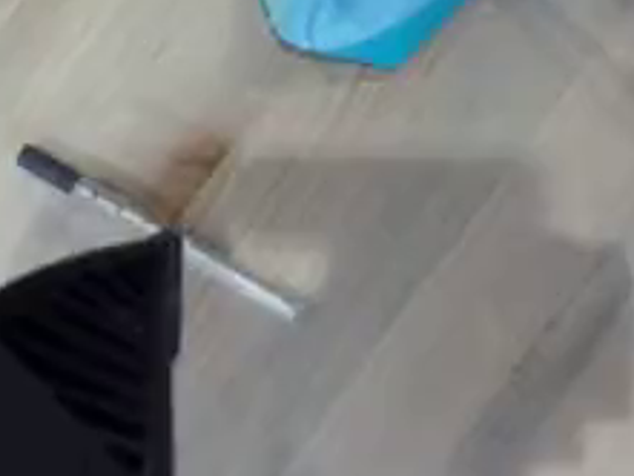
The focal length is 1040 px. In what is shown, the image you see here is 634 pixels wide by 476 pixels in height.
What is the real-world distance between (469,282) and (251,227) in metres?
0.09

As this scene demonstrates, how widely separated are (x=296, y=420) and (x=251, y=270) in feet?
0.20

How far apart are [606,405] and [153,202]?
190 mm

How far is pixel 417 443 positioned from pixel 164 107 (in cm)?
16.4

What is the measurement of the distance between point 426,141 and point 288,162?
54mm

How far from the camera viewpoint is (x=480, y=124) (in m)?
0.42

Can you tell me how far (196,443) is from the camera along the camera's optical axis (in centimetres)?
40.9

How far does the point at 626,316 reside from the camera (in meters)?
0.42

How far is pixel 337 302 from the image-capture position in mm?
413

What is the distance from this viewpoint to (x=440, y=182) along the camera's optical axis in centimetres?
41.6

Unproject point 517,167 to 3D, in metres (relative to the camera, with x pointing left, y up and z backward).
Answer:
(-0.076, 0.028, -0.418)

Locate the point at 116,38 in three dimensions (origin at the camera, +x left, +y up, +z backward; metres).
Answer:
(0.081, 0.081, -0.414)

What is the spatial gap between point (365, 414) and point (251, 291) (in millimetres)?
65

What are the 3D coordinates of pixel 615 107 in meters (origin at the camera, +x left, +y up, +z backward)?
(-0.113, 0.051, -0.420)

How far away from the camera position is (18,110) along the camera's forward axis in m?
0.41

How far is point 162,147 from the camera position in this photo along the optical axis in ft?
1.35

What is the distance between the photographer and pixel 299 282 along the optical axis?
1.355 feet

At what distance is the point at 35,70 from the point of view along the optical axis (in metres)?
0.41
